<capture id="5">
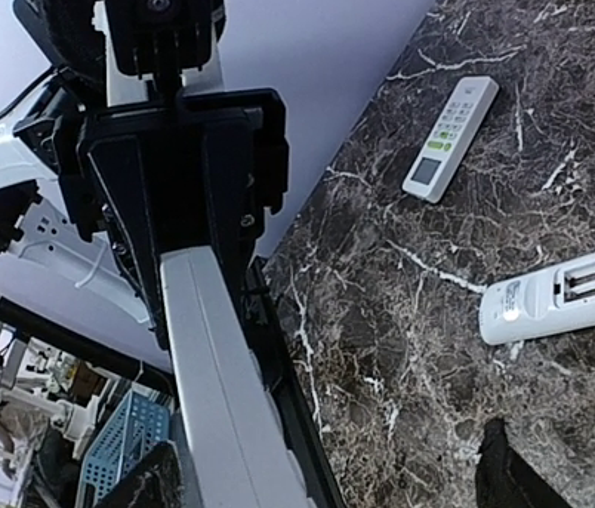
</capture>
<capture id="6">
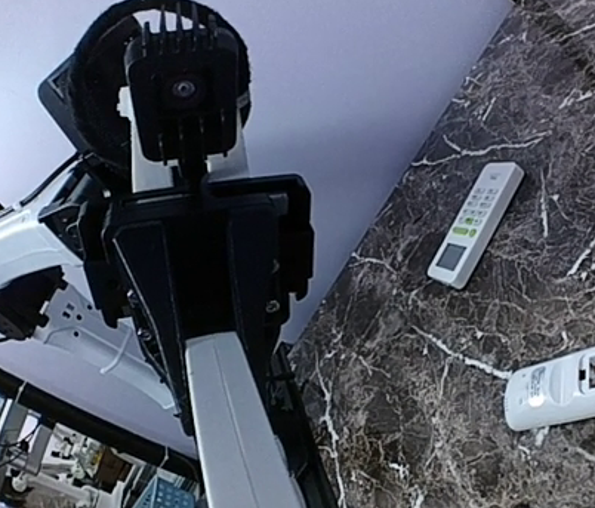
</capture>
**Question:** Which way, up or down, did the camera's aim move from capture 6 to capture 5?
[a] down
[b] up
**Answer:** [a]

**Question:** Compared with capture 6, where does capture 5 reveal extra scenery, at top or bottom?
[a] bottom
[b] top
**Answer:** [a]

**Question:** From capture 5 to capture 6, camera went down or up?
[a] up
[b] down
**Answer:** [a]

